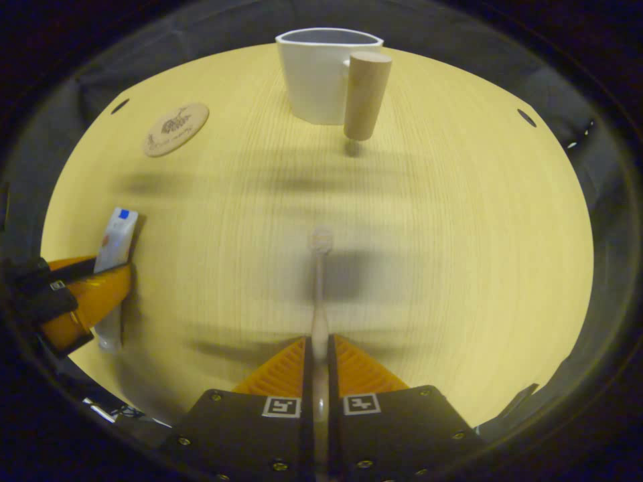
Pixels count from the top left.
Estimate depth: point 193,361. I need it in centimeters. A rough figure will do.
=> 14 centimeters.
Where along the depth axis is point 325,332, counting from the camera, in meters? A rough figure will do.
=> 0.14 meters.
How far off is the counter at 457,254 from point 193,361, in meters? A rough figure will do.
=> 0.25 meters.
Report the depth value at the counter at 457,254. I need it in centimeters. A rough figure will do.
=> 15 centimeters.
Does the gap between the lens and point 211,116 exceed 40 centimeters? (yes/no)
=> No.
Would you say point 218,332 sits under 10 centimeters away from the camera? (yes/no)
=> No.
